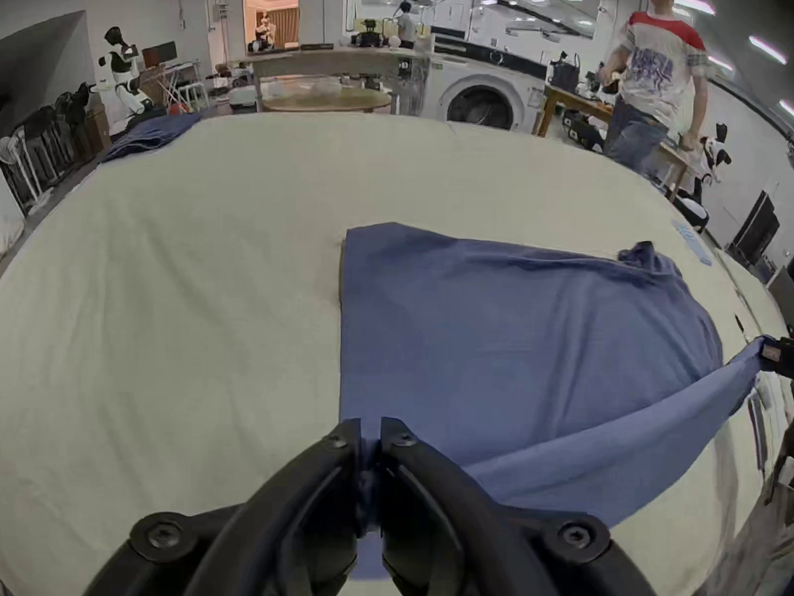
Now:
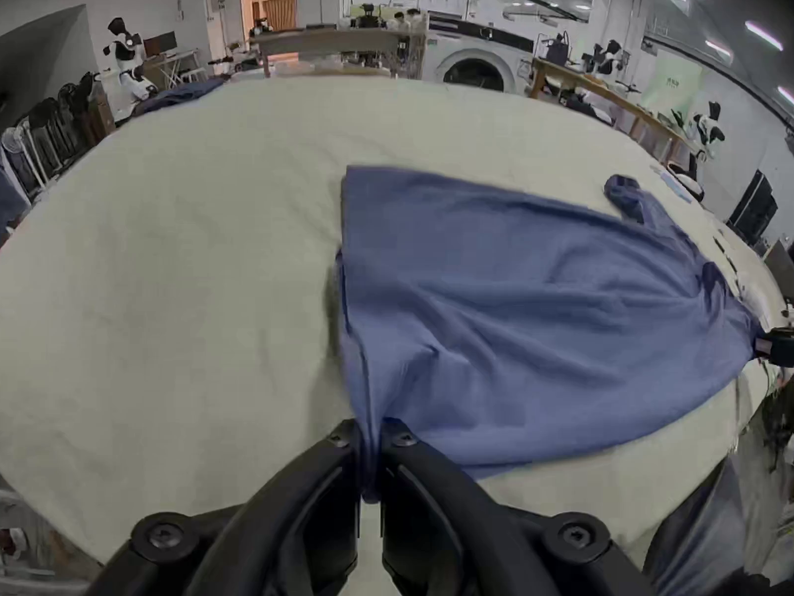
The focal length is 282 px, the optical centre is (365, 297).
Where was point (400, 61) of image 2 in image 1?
[402, 81]
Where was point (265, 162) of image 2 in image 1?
[205, 308]
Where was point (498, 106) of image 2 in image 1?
[515, 161]
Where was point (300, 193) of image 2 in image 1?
[244, 390]
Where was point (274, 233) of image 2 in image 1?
[213, 467]
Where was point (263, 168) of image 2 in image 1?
[202, 323]
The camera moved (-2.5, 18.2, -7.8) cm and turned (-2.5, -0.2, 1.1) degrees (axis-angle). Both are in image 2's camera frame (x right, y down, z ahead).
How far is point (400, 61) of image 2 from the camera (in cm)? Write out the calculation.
Match in image 1: (402, 81)
Lens distortion: too large to triangulate
Estimated depth ≈ 128.8 cm
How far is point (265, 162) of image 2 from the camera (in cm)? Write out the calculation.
Match in image 1: (205, 308)
Lens distortion: too large to triangulate
Estimated depth ≈ 32.9 cm
